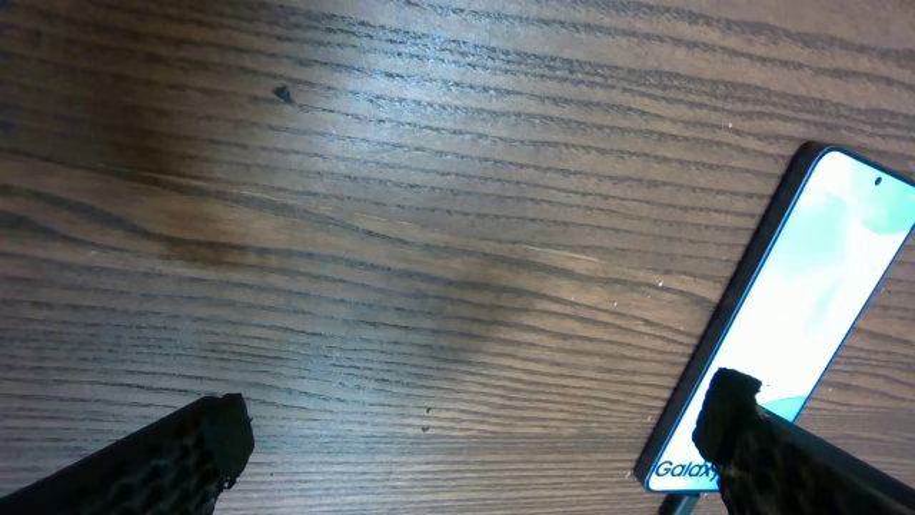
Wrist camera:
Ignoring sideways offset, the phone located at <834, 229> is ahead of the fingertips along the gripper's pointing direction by 9.3 cm.
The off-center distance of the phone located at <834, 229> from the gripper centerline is 14.5 cm to the right.
